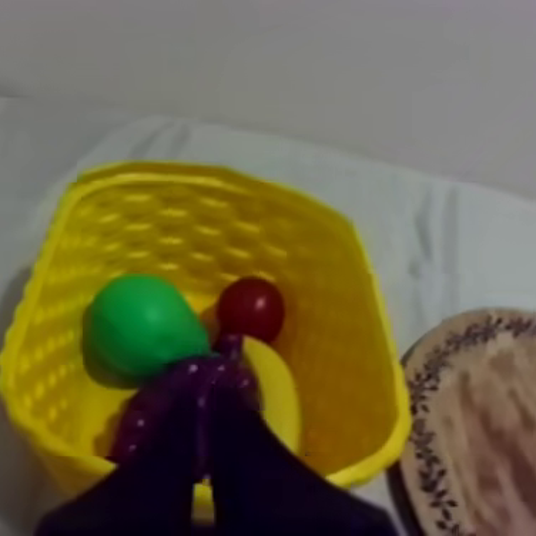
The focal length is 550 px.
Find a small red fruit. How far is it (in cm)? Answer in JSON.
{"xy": [251, 308], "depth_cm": 37.8}
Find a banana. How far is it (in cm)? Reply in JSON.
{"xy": [278, 392], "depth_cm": 32.6}
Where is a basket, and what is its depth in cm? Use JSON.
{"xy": [339, 255], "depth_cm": 34.3}
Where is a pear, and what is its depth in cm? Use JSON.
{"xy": [141, 325], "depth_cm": 33.0}
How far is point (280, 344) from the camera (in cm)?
39.3
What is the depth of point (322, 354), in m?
0.341
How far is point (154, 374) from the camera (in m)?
0.337
